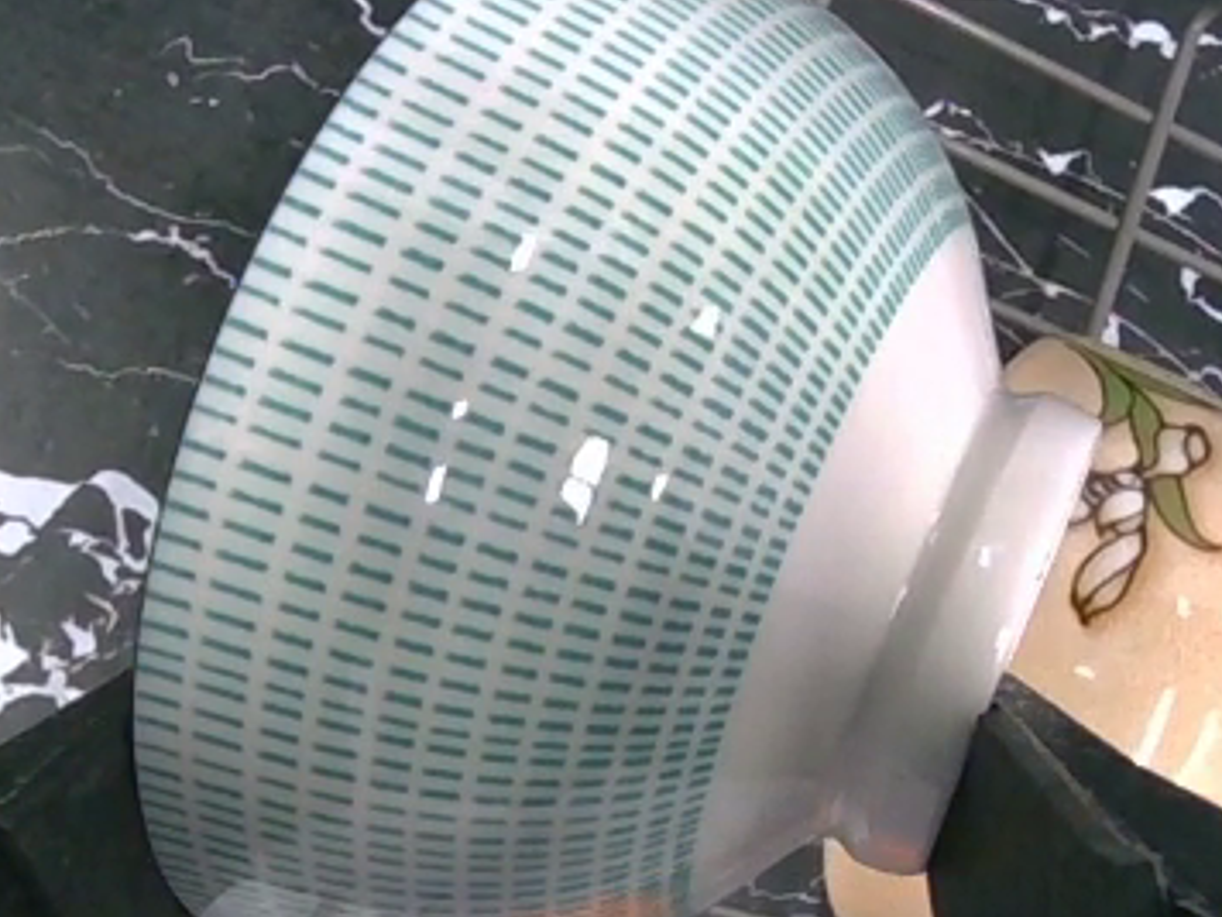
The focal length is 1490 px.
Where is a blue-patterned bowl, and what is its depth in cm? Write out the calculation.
Position in the image: (616, 516)
Edge pixels: (226, 325), (1005, 662)
Apparent size = √((1005 - 226)² + (662 - 325)²) = 849 px
Real size ≈ 6.7 cm
Distance from the camera = focal length · real size / apparent size = 1490 · 6.7 / 849 = 11.8 cm
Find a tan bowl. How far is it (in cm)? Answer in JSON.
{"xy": [1213, 613], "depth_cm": 21.9}
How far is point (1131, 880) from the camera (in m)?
0.087
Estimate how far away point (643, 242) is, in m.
0.108
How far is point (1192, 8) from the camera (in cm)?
37.2
